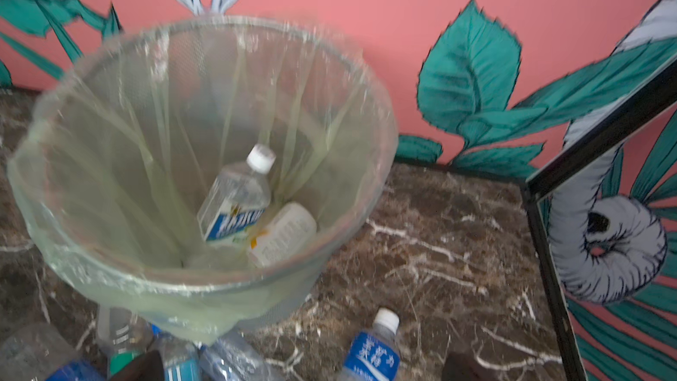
### I'm aiming for the white-cap bottle @ x=235, y=201: left or right from here? Use a full sentence.
Relative to my fingers, the white-cap bottle @ x=235, y=201 is on my left.

### What is the forward (approach-axis) distance from the jaw tips to the bag @ x=78, y=250? [cm] Use a full sentence.
The gripper's remaining advance to be level with the bag @ x=78, y=250 is 7.7 cm.

### So if I just push forward from here, do I pass within 5 cm of the white-label bottle @ x=281, y=232?
Nope

### fingertips to the white-cap bottle @ x=235, y=201, forward component along the tool axis only? [cm] Use a full sentence.
The along-axis distance from the fingertips to the white-cap bottle @ x=235, y=201 works out to 25.5 cm.

### left/right distance from the fingertips to the bag @ x=78, y=250
[cm] Use a full sentence.
The lateral shift required before the jaws line up with the bag @ x=78, y=250 is 12.5 cm to the left.

### If we only count the gripper's forward direction, how far is the white-label bottle @ x=281, y=232 from the fingertips? [cm] Use a full sentence.
Only counting the approach direction, the white-label bottle @ x=281, y=232 is forward of the fingertip plane by 25.0 cm.

